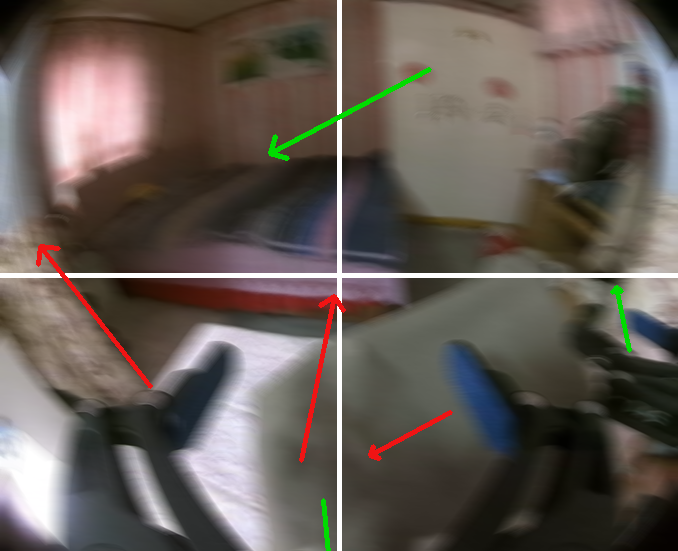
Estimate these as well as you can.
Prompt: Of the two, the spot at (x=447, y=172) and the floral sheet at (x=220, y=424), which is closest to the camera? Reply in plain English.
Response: Closer: the floral sheet at (x=220, y=424)

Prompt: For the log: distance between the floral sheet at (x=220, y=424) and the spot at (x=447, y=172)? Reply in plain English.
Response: Approximately 241 centimetres.

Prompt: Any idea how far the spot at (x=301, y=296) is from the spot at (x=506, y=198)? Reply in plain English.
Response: Best guess: 214 centimetres.

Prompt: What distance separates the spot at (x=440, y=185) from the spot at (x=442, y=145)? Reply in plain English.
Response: Best guess: 37 centimetres.

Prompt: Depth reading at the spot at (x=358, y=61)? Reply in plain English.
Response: Roughly 208 centimetres from the viewpoint.

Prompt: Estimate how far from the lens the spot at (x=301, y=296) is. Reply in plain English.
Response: Approximately 122 centimetres.

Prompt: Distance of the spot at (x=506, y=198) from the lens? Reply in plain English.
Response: Around 208 centimetres.

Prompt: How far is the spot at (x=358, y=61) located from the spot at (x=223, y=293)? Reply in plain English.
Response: They're about 258 centimetres apart.

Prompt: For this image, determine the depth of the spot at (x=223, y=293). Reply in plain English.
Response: I'd say 129 centimetres.

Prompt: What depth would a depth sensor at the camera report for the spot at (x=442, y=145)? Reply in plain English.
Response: Somewhere near 197 centimetres.

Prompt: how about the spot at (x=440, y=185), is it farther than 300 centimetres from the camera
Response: No

